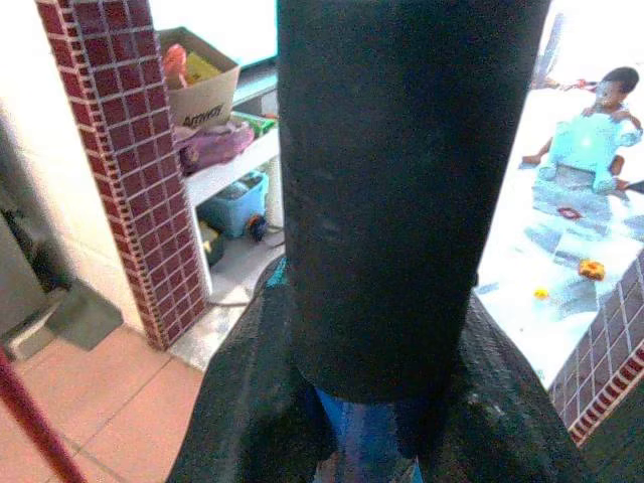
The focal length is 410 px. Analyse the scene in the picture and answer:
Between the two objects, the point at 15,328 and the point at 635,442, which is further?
the point at 15,328

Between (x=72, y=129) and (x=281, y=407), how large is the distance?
34.84 inches

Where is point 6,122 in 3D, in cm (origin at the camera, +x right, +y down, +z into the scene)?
(-71.0, -26.1, 91.3)

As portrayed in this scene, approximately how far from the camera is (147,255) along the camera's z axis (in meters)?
0.91

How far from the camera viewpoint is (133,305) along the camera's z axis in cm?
102.9

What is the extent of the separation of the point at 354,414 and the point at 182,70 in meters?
1.30

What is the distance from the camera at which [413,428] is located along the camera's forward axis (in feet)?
0.21

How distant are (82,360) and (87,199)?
0.44m

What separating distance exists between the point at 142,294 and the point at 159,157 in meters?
0.33

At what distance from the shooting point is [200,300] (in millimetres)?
1126

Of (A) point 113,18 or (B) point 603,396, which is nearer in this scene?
(B) point 603,396

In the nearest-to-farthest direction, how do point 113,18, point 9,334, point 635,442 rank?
point 635,442 → point 113,18 → point 9,334

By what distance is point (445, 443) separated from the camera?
58 mm

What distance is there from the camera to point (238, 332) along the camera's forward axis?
6.6 cm

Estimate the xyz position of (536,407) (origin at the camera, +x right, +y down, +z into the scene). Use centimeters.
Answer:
(3.1, 2.4, 5.7)

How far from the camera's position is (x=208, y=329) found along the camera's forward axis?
1.12 m

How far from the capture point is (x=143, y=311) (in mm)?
999

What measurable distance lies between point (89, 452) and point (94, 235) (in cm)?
47.7

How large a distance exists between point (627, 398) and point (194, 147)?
3.227 ft

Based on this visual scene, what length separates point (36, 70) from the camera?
2.433ft

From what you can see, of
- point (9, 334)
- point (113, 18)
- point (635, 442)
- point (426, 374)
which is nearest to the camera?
point (426, 374)

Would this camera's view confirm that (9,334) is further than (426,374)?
Yes

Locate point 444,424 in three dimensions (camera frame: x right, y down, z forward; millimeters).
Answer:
(18, 27, 59)
